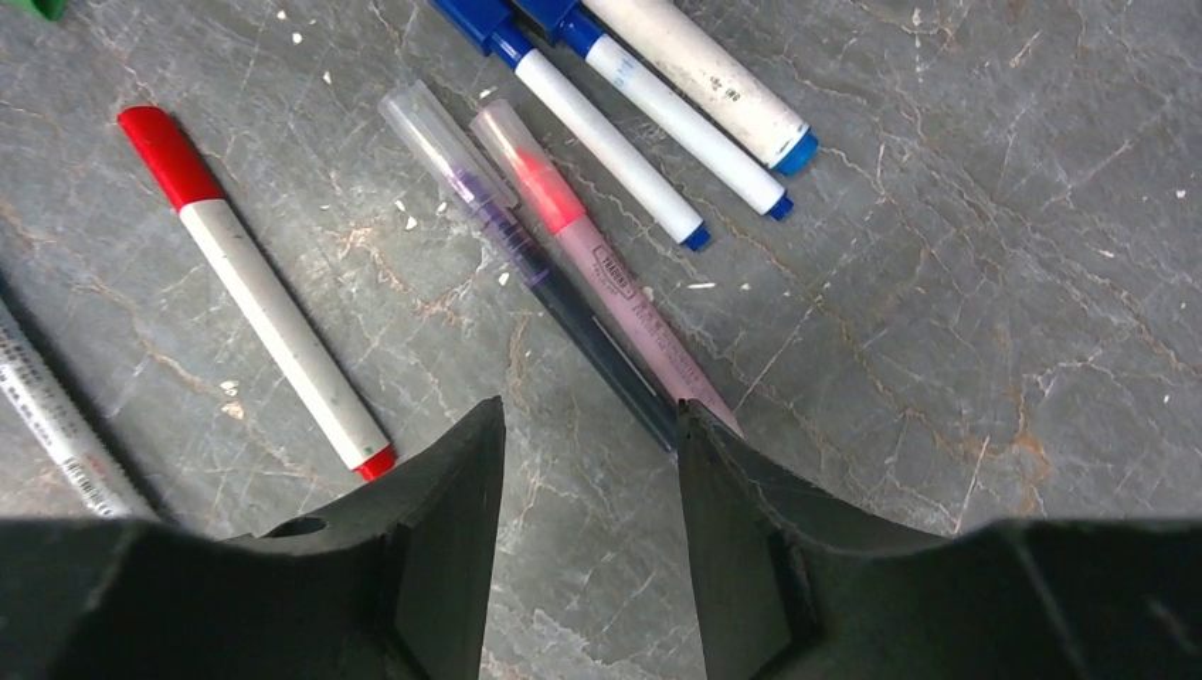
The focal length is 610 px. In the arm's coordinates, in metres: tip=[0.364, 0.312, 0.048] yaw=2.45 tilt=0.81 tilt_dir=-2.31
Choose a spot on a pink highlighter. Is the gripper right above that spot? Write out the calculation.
Pink highlighter: at (510, 145)
Spot straight below the gripper: (587, 387)
Gap right in the image ≈ -0.021 m
Gap up in the image ≈ 0.069 m
Image right, in the arm's axes = (cos(yaw), sin(yaw)) = (cos(2.45), sin(2.45)) = (-0.770, 0.638)
Image up, in the arm's axes = (-sin(yaw), cos(yaw)) = (-0.638, -0.770)
Move = gap right × image right + gap up × image up = -0.021 × (-0.770, 0.638) + 0.069 × (-0.638, -0.770) = (-0.028, -0.067) m
Target = tip + move = (0.364, 0.312) + (-0.028, -0.067) = (0.336, 0.245) m
Length of the move = √((-0.028)² + (-0.067)²) = 0.073 m
Lined up (within 0.02 m)? 0.073 ≥ 0.02, so no
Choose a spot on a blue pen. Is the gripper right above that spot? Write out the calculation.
Blue pen: at (686, 230)
Spot straight below the gripper: (587, 387)
Gap right in the image ≈ 0.029 m
Gap up in the image ≈ 0.047 m
Image right, in the arm's axes = (cos(yaw), sin(yaw)) = (cos(2.45), sin(2.45)) = (-0.770, 0.638)
Image up, in the arm's axes = (-sin(yaw), cos(yaw)) = (-0.638, -0.770)
Move = gap right × image right + gap up × image up = 0.029 × (-0.770, 0.638) + 0.047 × (-0.638, -0.770) = (-0.052, -0.018) m
Target = tip + move = (0.364, 0.312) + (-0.052, -0.018) = (0.312, 0.294) m
Length of the move = √((-0.052)² + (-0.018)²) = 0.055 m
Lined up (within 0.02 m)? 0.055 ≥ 0.02, so no
